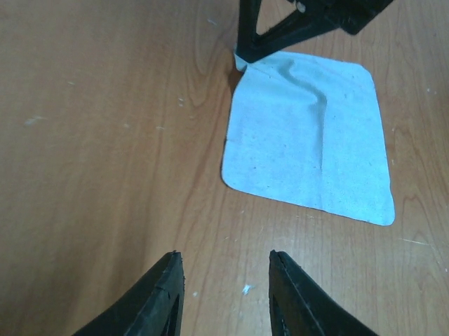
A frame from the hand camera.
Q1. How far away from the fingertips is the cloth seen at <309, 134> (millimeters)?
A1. 136

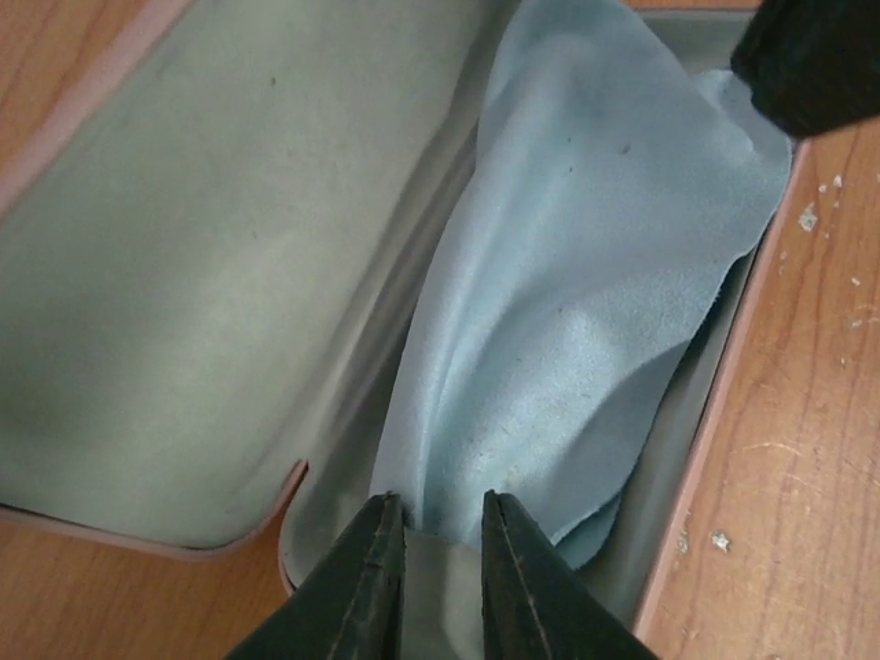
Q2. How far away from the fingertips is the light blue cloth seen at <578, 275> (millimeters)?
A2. 58

